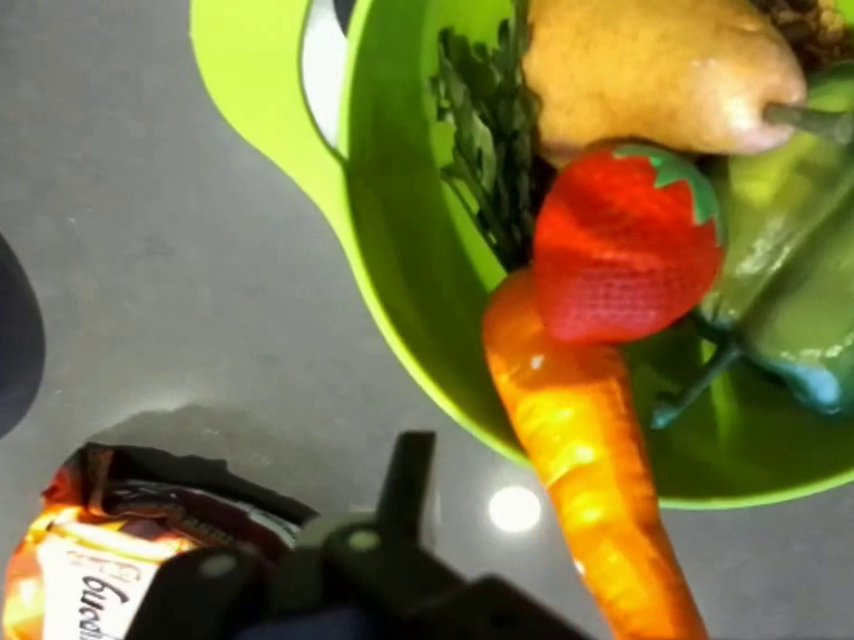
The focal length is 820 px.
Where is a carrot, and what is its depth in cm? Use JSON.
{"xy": [560, 382], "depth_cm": 20.4}
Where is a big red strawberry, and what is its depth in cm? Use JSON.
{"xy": [629, 234], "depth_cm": 17.7}
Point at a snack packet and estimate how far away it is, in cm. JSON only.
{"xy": [125, 515], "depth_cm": 30.7}
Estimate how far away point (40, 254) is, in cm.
30.9
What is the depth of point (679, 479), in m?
0.238
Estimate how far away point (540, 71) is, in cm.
20.3
